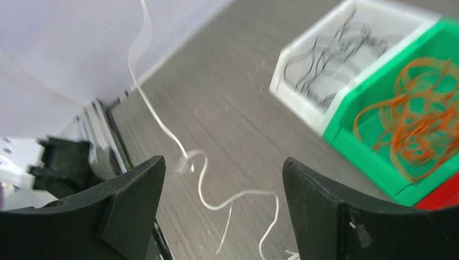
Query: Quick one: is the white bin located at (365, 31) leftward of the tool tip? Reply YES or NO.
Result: NO
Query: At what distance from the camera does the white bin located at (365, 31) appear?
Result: 337 mm
